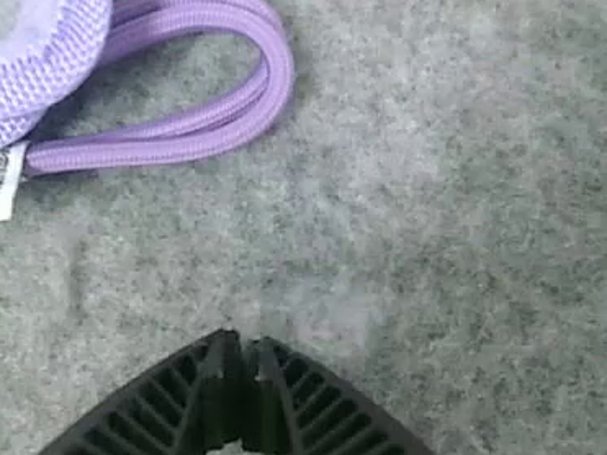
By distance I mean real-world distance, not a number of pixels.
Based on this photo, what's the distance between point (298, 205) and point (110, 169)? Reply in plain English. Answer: About 3.8 cm apart.
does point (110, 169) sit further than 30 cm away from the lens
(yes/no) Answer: No
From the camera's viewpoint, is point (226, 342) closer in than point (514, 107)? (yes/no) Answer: Yes
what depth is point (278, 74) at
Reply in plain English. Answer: Around 14.2 cm.
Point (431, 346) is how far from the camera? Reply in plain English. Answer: Roughly 13.9 cm.
